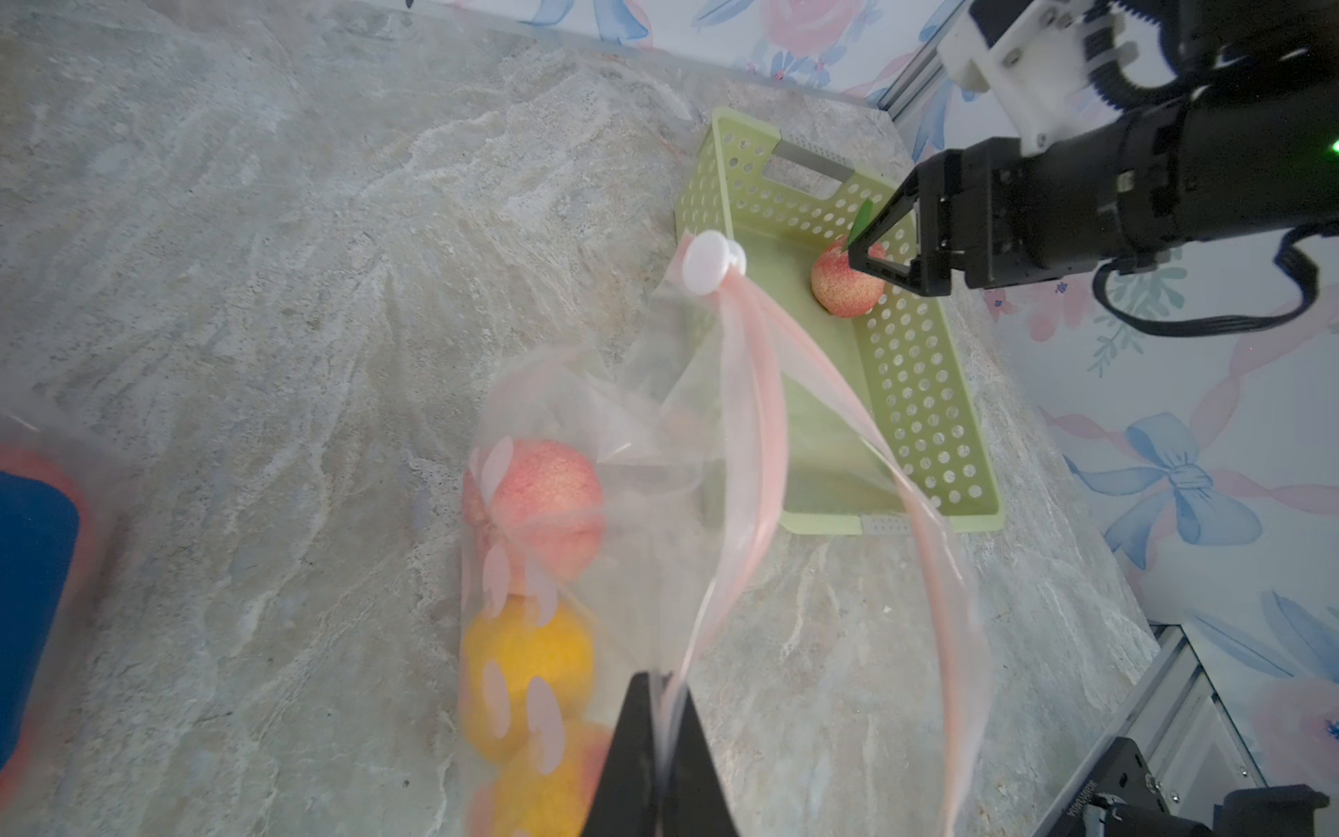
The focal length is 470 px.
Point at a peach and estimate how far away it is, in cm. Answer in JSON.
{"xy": [848, 291], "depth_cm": 41.6}
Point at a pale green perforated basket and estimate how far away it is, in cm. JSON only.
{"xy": [890, 350], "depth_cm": 42.9}
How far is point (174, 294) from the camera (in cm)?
23.6
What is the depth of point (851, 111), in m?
0.62
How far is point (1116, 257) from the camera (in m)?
0.22
